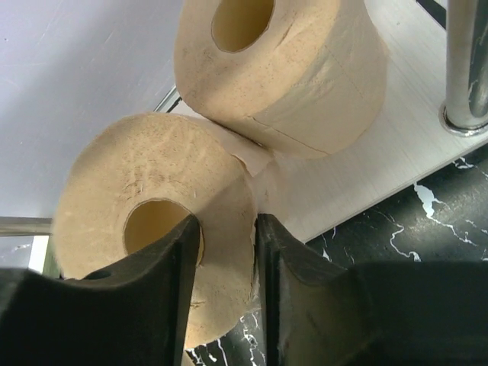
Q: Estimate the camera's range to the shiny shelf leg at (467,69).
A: 4.8 in
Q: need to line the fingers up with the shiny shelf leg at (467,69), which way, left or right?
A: right
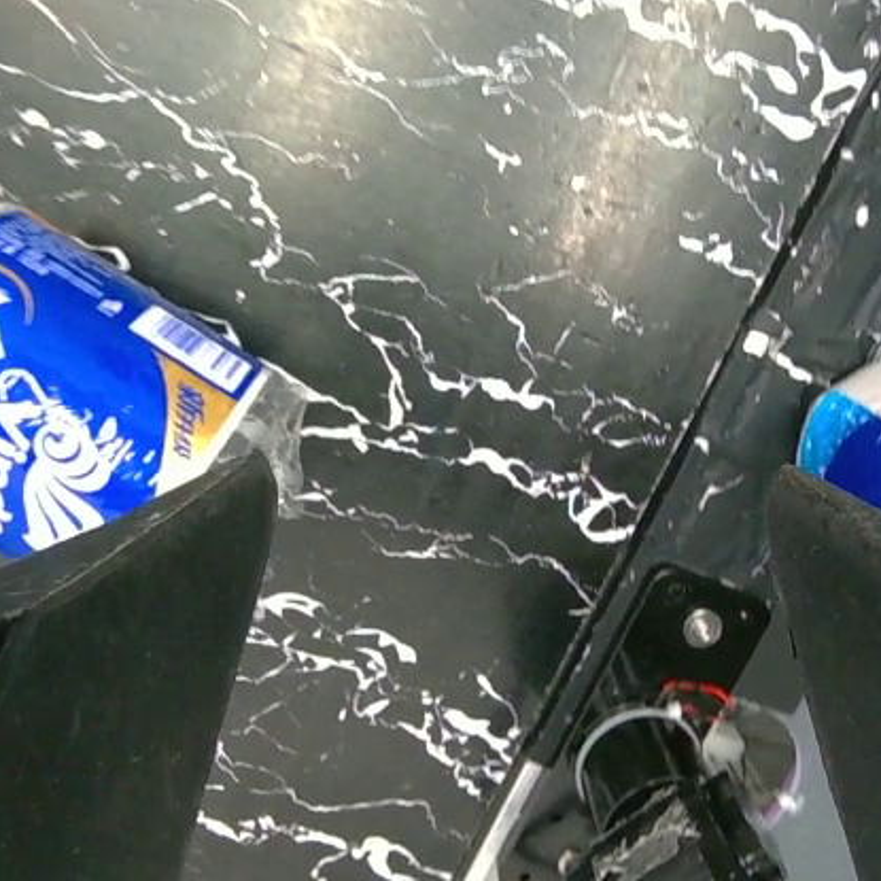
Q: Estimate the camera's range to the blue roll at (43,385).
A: 9.9 in
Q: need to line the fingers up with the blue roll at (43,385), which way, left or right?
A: left
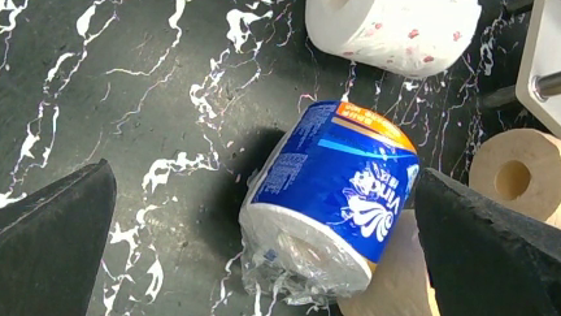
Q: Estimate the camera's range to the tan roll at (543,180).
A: 18.9 in
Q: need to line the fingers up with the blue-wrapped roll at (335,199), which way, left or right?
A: right
